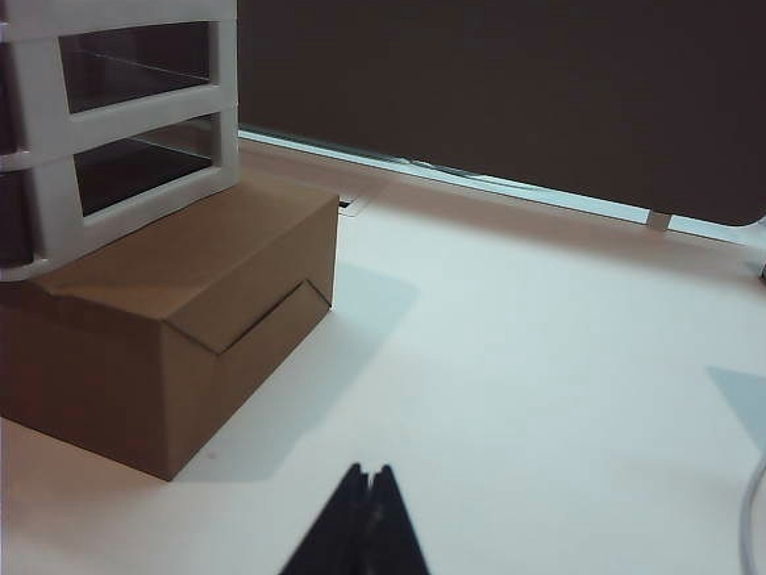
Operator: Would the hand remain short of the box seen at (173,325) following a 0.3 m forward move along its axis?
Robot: Nope
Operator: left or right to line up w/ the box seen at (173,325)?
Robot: left
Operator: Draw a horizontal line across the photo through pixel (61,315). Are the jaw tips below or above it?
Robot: Below
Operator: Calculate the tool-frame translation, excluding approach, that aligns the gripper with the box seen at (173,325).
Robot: Left: 0.104 m, then down: 0.078 m
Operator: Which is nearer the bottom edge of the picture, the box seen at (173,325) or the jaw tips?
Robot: The jaw tips
